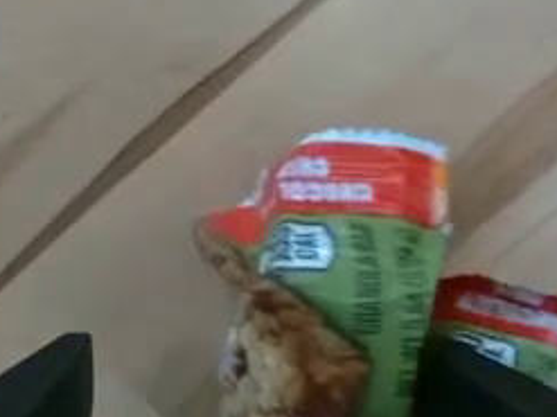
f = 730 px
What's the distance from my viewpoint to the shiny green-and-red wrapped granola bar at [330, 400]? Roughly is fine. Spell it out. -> nine centimetres
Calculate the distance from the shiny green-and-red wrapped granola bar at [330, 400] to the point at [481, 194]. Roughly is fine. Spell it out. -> four centimetres
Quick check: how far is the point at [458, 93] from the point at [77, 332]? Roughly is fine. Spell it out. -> seven centimetres
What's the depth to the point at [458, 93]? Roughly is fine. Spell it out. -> twelve centimetres
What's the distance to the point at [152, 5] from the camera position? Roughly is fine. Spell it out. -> eleven centimetres
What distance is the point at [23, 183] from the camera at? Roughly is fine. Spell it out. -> eleven centimetres
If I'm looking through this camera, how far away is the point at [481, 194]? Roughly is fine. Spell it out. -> twelve centimetres
